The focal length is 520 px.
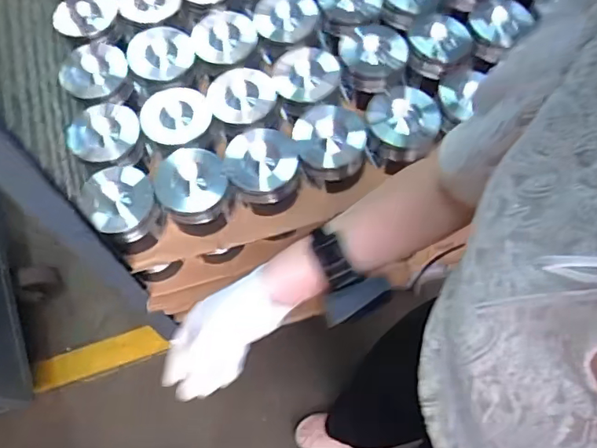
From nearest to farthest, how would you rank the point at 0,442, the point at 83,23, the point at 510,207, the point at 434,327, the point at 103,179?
the point at 510,207
the point at 434,327
the point at 103,179
the point at 83,23
the point at 0,442

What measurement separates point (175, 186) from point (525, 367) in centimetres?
62.0

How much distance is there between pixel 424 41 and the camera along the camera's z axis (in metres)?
0.92

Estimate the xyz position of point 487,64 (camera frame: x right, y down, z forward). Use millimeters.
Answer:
(333, -280, 917)

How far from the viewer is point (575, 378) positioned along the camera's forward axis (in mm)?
268

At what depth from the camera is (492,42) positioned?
92.6 centimetres

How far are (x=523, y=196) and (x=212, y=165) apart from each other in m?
0.59

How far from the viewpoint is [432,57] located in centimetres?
91.3

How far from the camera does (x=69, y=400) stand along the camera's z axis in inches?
56.85

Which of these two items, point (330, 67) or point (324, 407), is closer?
point (330, 67)

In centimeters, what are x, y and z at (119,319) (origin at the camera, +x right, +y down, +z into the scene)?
(-53.4, 28.5, 155.7)

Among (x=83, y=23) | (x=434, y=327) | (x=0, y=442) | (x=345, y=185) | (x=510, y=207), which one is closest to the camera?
(x=510, y=207)

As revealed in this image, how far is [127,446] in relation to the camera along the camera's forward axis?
1.43 meters

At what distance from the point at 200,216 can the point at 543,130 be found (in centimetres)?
60.2

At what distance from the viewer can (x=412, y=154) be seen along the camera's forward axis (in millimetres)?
833

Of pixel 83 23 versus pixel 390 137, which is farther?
pixel 83 23

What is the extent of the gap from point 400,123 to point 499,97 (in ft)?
1.58

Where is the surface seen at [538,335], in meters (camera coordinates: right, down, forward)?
(0.134, 0.062, 0.290)

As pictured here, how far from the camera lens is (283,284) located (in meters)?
0.52

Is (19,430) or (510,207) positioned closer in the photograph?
(510,207)

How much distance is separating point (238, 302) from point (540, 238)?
33.7 cm

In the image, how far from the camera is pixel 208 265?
0.96 meters

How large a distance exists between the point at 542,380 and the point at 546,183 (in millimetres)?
110
